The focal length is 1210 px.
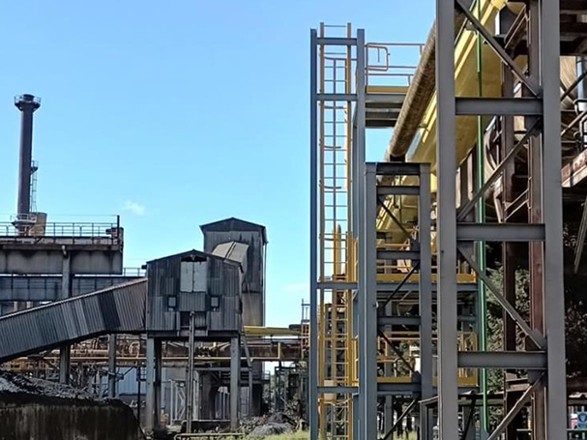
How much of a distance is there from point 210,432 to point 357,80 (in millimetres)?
25980

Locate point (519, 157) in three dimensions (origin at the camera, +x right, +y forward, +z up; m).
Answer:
(2.89, 15.27, 0.80)

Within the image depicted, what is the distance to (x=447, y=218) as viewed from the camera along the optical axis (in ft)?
32.0

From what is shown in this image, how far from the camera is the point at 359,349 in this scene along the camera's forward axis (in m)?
18.6

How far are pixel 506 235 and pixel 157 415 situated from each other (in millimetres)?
35066

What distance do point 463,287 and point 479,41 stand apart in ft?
17.4

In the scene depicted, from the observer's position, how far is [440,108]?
9.68 meters

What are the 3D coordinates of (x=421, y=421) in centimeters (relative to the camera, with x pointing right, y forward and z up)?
(186, 1765, -292)

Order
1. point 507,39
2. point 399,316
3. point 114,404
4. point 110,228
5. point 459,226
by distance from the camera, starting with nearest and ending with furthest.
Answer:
point 459,226 → point 507,39 → point 399,316 → point 114,404 → point 110,228

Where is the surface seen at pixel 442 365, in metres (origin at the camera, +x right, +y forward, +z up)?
(1.20, 9.70, -1.16)

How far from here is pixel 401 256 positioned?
18605mm

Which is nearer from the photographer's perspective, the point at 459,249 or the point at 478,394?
the point at 459,249

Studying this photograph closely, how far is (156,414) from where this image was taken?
142 ft

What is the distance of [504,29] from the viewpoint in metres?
13.9

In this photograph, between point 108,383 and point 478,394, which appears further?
point 108,383

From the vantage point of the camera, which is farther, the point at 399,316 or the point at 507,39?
the point at 399,316

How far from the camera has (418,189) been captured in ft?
55.6

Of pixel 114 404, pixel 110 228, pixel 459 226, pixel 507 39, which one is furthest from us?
pixel 110 228

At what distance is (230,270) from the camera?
140 feet

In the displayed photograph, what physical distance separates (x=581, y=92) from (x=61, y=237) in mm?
35933

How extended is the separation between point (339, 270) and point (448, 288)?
11769 millimetres

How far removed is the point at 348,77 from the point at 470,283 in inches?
188

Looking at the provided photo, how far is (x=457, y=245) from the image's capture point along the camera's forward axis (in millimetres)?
9993
